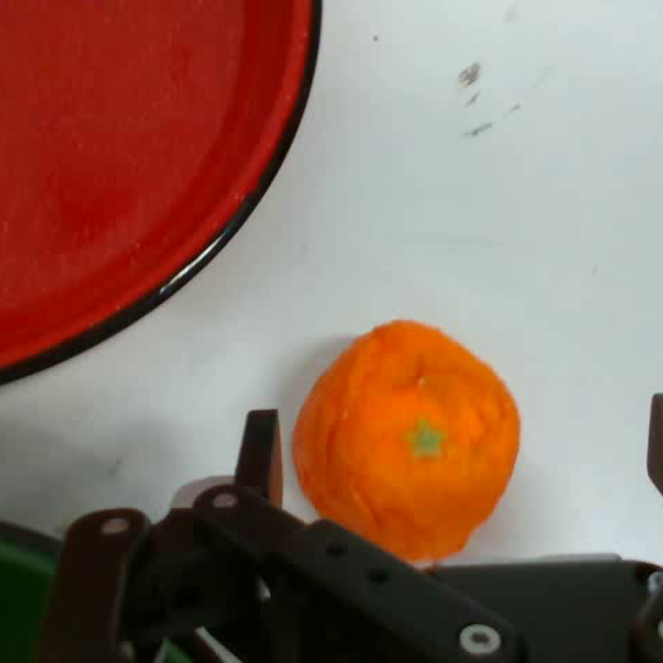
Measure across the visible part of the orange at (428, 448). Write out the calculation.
Physical span ~ 5.5 cm
Opposite edges: (312, 388), (506, 488)
Span in the image = sqrt((506 - 312)**2 + (488 - 388)**2) = 218 px
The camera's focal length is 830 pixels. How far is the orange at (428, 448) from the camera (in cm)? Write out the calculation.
Depth = focal length * physical span / span in the image = 830 * 5.5 / 218 = 20.9 cm
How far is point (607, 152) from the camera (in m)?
0.28
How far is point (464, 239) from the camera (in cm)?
26.5
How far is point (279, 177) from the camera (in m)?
0.27
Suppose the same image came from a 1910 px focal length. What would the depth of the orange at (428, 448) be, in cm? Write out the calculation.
Depth = focal length * physical span / span in the image = 1910 * 5.5 / 218 = 48.2 cm
